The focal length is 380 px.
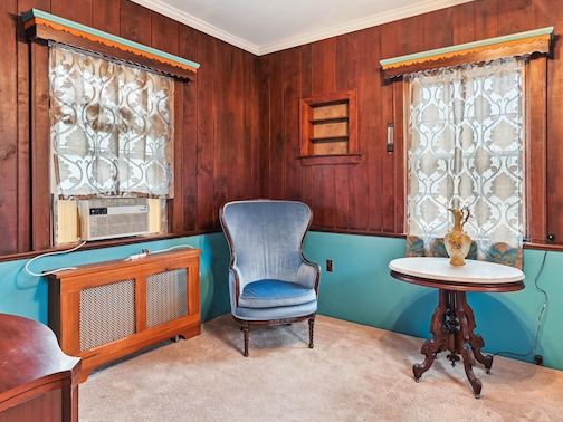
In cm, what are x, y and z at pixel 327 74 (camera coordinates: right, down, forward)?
(43, -125, 346)

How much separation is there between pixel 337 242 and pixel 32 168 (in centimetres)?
231

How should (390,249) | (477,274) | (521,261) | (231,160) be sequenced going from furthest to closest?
(231,160) → (390,249) → (521,261) → (477,274)

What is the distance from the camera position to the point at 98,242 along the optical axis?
8.89 ft

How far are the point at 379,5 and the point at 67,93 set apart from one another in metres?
2.33

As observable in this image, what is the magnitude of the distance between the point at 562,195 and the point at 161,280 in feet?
9.32

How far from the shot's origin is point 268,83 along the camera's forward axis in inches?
154

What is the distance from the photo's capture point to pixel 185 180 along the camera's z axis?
10.9ft

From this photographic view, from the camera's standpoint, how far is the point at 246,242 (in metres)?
3.17

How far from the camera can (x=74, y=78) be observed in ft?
8.41

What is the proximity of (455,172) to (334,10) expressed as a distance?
163 cm

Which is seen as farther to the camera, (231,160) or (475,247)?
(231,160)

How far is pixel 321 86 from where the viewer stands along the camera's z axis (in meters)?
3.51

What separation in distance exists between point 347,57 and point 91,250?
2.57 meters

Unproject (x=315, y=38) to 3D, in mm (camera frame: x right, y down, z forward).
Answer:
(322, -1589, 3503)

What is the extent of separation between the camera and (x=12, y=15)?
7.71ft

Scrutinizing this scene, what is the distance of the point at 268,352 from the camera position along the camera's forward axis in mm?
2736

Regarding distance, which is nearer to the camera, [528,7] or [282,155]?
[528,7]

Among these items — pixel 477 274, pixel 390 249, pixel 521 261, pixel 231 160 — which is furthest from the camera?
pixel 231 160

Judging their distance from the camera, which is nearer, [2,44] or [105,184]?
[2,44]

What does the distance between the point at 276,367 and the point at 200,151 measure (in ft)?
6.39

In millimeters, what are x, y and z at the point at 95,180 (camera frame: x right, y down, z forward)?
(-1254, -206, 2683)

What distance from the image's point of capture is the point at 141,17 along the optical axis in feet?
9.76
